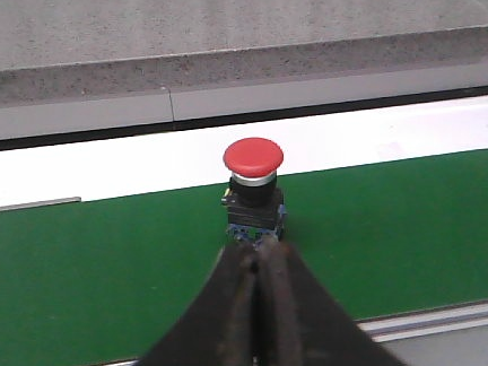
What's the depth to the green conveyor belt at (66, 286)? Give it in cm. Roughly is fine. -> 36cm.
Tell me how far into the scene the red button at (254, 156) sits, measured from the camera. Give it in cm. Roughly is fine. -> 35cm.
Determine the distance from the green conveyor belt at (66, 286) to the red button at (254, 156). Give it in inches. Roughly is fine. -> 6in.
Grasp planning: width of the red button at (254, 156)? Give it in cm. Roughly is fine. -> 4cm.
